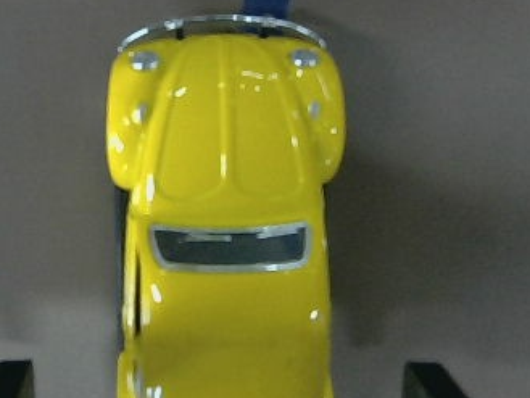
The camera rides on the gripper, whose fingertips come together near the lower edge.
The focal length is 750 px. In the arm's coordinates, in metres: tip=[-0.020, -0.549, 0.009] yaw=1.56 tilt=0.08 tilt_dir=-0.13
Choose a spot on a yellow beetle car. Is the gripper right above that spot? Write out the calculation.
Yellow beetle car: pixel (226, 121)
Spot straight below the gripper: (215, 391)
Offset right in the image: about 0.001 m
Offset up in the image: about 0.061 m
Image right, in the arm's axes = (cos(yaw), sin(yaw)) = (cos(1.56), sin(1.56)) = (0.011, 1.000)
Image up, in the arm's axes = (-sin(yaw), cos(yaw)) = (-1.000, 0.011)
Move = offset right * image right + offset up * image up = 0.001 * (0.011, 1.000) + 0.061 * (-1.000, 0.011) = (-0.061, 0.002) m
Goal = tip + move = (-0.020, -0.549) + (-0.061, 0.002) = (-0.081, -0.547) m
Distance to move = sqrt((-0.061)^2 + 0.002^2) = 0.061 m
Lined up (within 0.02 m)? 0.061 >= 0.02, so no
